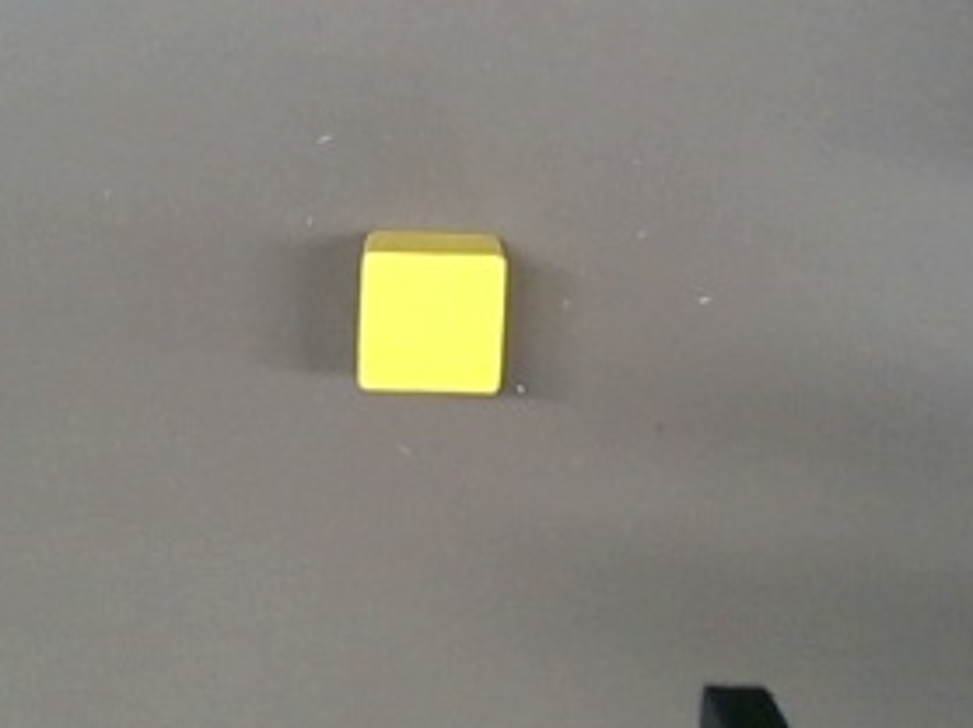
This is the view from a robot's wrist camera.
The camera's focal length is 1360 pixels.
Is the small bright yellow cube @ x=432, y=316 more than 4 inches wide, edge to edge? no
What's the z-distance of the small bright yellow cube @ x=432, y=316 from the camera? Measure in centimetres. 46.6
